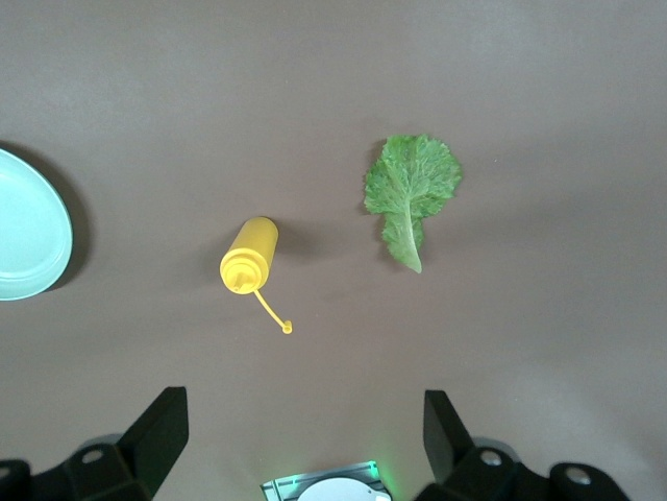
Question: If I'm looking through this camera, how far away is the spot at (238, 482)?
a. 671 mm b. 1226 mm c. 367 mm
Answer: a.

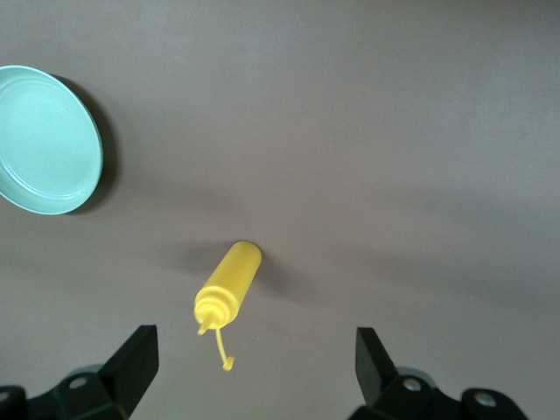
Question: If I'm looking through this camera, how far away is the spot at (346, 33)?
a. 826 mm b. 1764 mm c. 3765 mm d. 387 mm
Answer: d.

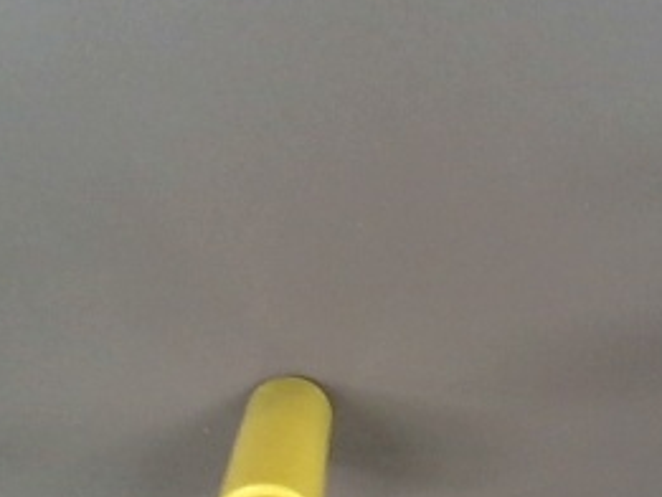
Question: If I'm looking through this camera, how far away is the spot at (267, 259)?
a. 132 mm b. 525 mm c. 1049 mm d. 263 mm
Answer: b.

